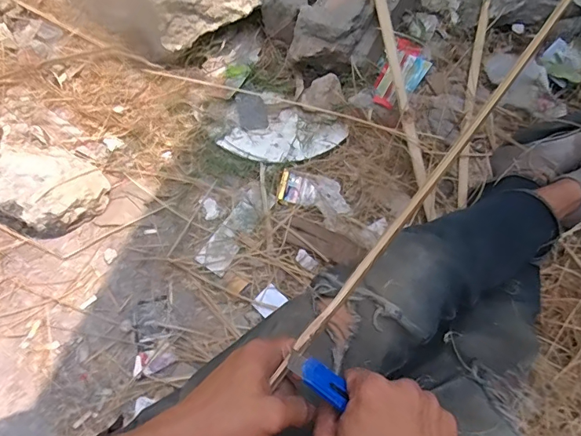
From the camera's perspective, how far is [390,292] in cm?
48.9

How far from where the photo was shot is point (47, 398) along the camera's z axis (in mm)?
747

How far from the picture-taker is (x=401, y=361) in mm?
493

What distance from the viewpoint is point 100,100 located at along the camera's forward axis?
0.987 m

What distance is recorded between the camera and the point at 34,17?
1038mm

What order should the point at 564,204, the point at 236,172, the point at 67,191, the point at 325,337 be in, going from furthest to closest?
the point at 236,172
the point at 67,191
the point at 564,204
the point at 325,337

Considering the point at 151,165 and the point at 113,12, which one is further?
the point at 113,12

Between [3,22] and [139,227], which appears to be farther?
[3,22]

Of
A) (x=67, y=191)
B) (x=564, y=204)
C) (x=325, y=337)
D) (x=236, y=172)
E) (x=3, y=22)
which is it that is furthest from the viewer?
(x=3, y=22)

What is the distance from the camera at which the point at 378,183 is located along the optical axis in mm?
867

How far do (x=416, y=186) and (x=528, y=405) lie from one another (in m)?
0.419

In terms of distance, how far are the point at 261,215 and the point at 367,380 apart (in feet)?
1.854

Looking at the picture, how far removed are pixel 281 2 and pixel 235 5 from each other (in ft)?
0.317

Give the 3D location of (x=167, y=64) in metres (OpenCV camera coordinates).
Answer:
(-0.271, -0.338, 0.983)

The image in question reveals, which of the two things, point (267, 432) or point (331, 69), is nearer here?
point (267, 432)

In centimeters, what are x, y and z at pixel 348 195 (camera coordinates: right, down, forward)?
(11.6, -4.5, 90.1)

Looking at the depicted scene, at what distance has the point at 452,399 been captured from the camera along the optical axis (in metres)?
0.507

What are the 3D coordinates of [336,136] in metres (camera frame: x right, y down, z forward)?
(0.095, -0.170, 0.928)

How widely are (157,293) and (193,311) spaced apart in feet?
0.249

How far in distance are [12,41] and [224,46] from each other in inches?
19.03

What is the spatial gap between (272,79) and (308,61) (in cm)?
9.8

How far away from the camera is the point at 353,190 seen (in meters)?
0.899

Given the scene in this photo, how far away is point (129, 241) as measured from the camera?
87.2 cm
